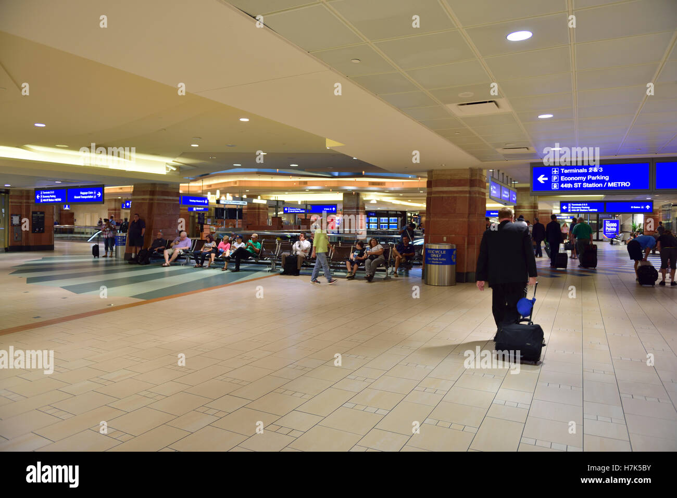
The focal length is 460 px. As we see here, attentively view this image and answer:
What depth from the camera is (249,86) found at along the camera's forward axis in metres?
5.48

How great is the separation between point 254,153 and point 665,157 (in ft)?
34.8

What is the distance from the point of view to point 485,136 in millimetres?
8414

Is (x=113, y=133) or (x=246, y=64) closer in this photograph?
(x=246, y=64)

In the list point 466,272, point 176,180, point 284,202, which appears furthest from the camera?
point 284,202

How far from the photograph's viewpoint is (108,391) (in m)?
4.12

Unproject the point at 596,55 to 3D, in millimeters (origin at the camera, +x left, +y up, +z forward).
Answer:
(-2520, 1890, 4453)

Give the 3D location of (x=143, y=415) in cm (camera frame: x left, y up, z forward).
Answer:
(154, -132, 359)

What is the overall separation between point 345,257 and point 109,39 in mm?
9719

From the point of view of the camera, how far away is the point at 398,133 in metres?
8.17

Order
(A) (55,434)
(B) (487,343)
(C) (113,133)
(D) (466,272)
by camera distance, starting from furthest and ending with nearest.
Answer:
(D) (466,272), (C) (113,133), (B) (487,343), (A) (55,434)

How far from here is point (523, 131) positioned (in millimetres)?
7934

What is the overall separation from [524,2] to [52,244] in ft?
84.2

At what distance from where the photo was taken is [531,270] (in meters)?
5.41

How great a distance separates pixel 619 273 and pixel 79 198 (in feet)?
63.2

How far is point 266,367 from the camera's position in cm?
488

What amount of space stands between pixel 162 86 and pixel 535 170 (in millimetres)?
7240

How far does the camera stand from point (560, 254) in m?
15.8

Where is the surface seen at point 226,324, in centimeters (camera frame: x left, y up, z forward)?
(171, -116, 697)

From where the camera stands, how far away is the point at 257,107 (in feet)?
21.1

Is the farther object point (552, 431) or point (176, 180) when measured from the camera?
point (176, 180)

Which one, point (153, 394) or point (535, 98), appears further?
point (535, 98)

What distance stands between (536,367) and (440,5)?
12.3 ft
